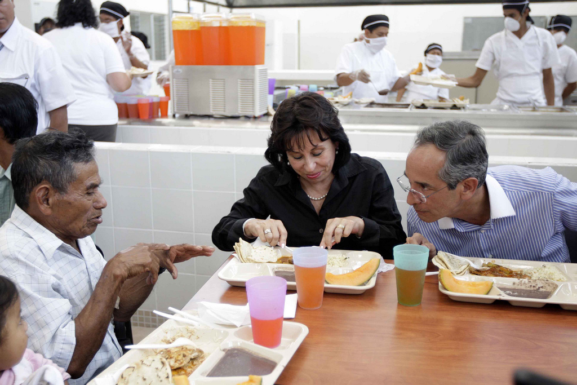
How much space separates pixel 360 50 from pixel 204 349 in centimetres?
422

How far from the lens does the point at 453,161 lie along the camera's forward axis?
1572 mm

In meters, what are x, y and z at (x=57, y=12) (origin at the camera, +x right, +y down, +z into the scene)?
(-1.52, -1.18, 3.24)

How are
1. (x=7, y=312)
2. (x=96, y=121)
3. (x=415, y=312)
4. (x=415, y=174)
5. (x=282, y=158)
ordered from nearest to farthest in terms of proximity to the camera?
(x=7, y=312) < (x=415, y=312) < (x=415, y=174) < (x=282, y=158) < (x=96, y=121)

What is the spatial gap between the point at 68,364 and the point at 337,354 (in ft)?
2.18

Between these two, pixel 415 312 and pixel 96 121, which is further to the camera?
pixel 96 121

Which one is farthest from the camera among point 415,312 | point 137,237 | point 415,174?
point 137,237

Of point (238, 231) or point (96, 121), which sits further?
point (96, 121)

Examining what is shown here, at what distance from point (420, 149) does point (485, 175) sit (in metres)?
0.26

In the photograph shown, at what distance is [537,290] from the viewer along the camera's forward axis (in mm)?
1313

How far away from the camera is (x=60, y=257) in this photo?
1354 millimetres

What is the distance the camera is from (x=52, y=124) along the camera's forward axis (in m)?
2.56

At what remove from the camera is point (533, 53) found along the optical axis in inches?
173

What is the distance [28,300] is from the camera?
3.85ft

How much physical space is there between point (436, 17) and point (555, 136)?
6344mm

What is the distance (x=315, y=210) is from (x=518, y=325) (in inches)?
34.8

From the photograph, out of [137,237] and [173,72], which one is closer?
[137,237]

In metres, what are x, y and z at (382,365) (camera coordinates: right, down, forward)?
(0.20, 0.36, 1.03)

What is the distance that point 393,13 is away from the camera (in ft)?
29.0

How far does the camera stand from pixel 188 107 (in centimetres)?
364

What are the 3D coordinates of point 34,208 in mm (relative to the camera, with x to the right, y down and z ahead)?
(-683, 42, 1326)

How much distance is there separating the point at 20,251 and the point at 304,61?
28.3 feet

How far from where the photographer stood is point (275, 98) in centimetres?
450
